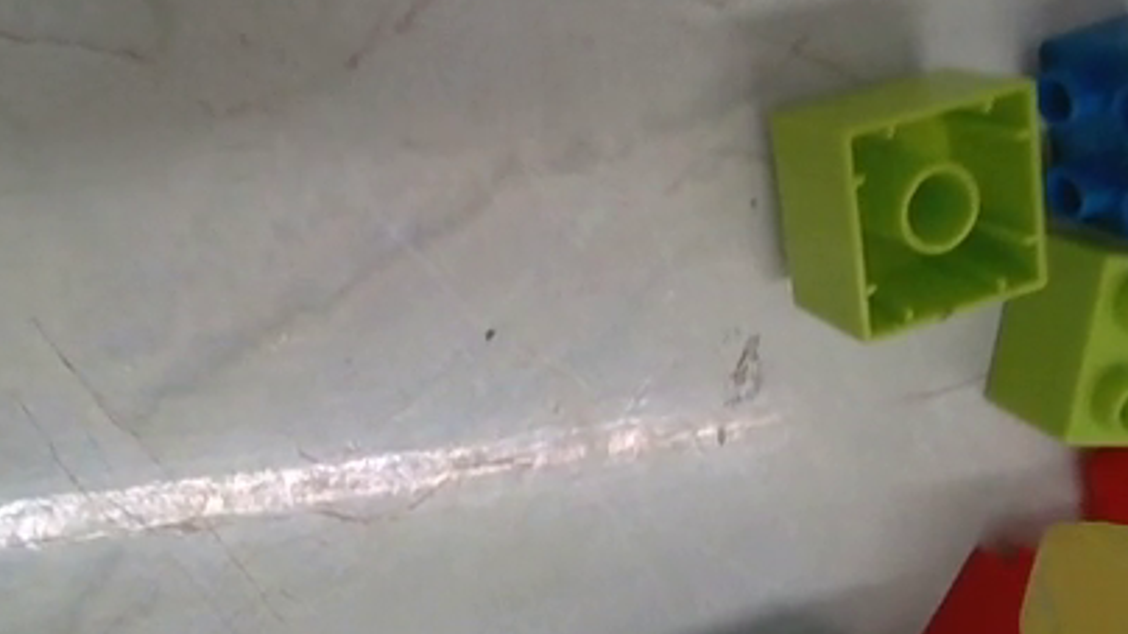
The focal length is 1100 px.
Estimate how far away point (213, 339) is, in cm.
15.3
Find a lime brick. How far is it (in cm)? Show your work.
Location: (908, 180)
Edges: (783, 229), (1038, 178)
Span in pixels = √((1038 - 783)² + (229 - 178)²) = 260 px
Real span ≈ 3.6 cm
Distance = focal length × real span / span in pixels = 1100 × 3.6 / 260 = 15.2 cm
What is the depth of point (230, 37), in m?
0.146
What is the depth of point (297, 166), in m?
0.151
